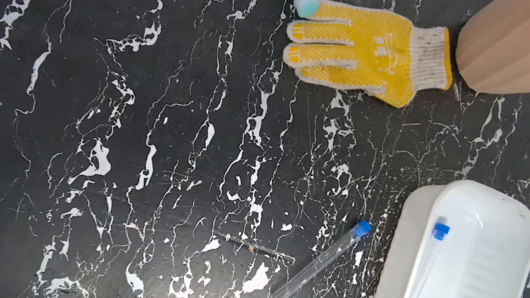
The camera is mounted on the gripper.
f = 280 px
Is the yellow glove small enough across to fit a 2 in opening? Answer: no
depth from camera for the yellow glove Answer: 13.9 in
